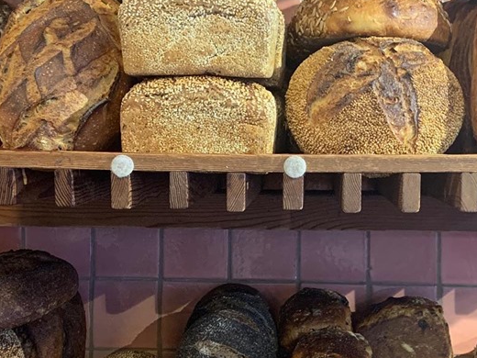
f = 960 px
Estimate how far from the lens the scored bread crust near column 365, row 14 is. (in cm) 126 cm or so.
